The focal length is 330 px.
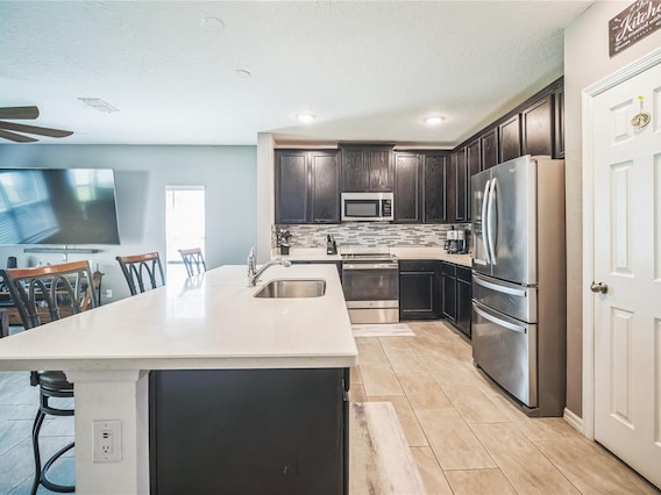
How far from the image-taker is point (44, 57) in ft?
8.40

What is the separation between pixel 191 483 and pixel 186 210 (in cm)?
463

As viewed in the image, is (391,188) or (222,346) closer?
(222,346)

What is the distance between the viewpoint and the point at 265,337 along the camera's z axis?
3.34 feet

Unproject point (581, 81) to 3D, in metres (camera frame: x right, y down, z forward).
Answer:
(1.51, -0.99, 1.95)

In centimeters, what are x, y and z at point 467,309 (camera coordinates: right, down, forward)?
(155, 70, 372)

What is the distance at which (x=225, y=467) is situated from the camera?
3.45ft

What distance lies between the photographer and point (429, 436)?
198cm

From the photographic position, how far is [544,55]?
8.00ft

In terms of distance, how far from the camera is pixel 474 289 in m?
2.95

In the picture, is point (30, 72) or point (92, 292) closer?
point (92, 292)

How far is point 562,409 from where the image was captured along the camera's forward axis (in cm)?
214

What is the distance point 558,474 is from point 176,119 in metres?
4.53

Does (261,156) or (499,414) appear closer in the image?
(499,414)

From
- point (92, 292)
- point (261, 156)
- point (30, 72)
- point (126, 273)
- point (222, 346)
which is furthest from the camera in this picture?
point (261, 156)

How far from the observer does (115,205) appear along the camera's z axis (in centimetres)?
494

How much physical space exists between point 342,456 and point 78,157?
586 cm

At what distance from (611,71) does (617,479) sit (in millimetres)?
2086

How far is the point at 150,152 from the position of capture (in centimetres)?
508

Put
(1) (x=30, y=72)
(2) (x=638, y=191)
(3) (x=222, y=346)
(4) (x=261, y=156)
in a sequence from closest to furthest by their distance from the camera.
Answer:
(3) (x=222, y=346) < (2) (x=638, y=191) < (1) (x=30, y=72) < (4) (x=261, y=156)

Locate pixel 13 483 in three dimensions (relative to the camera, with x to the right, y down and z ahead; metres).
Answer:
(-1.57, 1.17, 1.71)

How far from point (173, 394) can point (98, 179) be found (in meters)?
4.95

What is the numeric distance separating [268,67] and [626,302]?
9.31 ft
